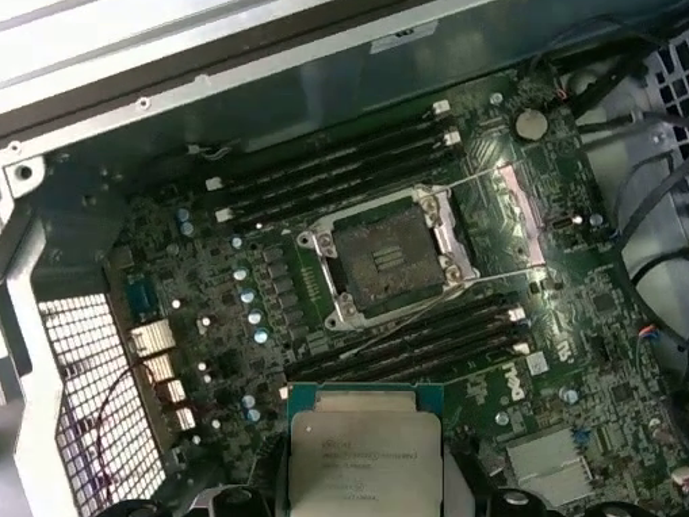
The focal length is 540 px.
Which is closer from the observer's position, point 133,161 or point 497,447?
point 133,161

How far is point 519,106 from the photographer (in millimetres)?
346

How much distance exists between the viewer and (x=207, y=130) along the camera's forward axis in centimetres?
26.8

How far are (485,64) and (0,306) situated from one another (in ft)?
0.941

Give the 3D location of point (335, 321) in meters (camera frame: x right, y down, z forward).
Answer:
(-0.006, 0.040, 0.345)

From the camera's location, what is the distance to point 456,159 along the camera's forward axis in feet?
1.122

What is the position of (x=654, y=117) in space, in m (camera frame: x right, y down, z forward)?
(0.206, -0.094, 0.355)

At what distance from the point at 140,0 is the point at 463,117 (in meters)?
0.233

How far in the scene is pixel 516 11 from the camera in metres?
0.250

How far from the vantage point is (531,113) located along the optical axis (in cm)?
34.1

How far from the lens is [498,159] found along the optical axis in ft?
1.136

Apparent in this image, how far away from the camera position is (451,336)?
341mm

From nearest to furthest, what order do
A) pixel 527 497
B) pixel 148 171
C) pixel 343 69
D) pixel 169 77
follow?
1. pixel 527 497
2. pixel 169 77
3. pixel 343 69
4. pixel 148 171

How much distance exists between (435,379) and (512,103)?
185mm

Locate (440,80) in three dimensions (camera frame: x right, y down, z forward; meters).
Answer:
(0.059, -0.109, 0.327)

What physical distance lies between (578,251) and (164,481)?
0.288 metres

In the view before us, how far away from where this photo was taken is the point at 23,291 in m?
0.207

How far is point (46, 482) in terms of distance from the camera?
0.627 feet

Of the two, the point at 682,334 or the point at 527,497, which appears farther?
the point at 682,334

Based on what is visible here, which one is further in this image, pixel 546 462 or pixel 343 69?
pixel 546 462

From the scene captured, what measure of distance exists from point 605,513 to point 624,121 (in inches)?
12.70

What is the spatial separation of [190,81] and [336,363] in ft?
0.673

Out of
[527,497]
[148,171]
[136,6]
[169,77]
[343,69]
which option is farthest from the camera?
[136,6]
